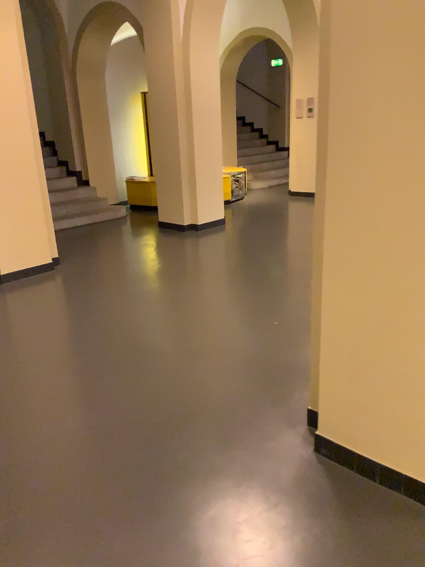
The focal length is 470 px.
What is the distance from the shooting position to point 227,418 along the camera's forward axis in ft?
7.64

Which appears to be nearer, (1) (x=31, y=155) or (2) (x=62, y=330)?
(2) (x=62, y=330)

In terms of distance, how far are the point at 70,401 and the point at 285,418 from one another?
3.75 feet

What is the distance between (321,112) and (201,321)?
78.8 inches

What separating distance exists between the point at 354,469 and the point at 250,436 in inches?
19.2

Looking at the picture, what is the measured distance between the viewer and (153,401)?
98.7 inches

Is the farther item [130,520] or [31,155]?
[31,155]

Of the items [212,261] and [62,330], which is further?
[212,261]

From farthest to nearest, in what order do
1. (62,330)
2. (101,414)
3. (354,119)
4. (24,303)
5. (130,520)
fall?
1. (24,303)
2. (62,330)
3. (101,414)
4. (130,520)
5. (354,119)

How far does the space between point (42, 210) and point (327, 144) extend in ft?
12.0

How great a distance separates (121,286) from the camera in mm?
4289

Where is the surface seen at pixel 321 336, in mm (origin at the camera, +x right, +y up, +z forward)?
(478, -259, 2047)

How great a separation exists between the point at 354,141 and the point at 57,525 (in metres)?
1.74

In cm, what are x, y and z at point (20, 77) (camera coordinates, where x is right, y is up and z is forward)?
(-180, 187, 439)

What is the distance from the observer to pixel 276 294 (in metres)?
3.91

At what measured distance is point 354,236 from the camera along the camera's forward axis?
1.68m

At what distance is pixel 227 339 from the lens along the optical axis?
3178 millimetres

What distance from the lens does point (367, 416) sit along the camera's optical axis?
1.83 meters

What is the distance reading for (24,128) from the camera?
4.40 m

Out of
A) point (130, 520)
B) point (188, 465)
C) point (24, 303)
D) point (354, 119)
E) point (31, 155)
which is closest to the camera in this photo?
point (354, 119)

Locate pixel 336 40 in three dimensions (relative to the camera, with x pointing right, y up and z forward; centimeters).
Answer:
(42, 80, 158)

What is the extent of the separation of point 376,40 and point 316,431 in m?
1.53

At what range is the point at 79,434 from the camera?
2.24m
